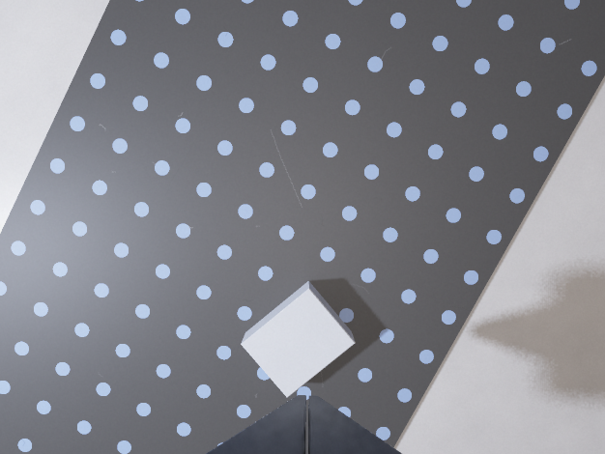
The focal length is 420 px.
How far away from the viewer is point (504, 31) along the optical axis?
20.9 centimetres

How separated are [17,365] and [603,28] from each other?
0.350m

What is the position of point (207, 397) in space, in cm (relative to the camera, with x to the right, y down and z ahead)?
(-5.1, 9.2, 22.4)

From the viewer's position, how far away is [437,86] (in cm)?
21.1

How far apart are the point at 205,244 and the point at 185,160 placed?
0.147ft

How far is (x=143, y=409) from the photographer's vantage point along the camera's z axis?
224 mm

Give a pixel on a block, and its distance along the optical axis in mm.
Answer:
[298,339], 203 mm

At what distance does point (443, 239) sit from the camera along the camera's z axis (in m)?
0.217

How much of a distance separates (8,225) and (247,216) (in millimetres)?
125

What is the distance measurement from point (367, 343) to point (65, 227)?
0.559 ft

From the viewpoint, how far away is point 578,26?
0.209 metres

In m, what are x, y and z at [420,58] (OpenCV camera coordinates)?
(0.060, -0.085, 0.210)

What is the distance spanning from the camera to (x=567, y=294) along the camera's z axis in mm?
222

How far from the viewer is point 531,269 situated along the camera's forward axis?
0.221 m

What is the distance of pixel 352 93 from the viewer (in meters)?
0.211
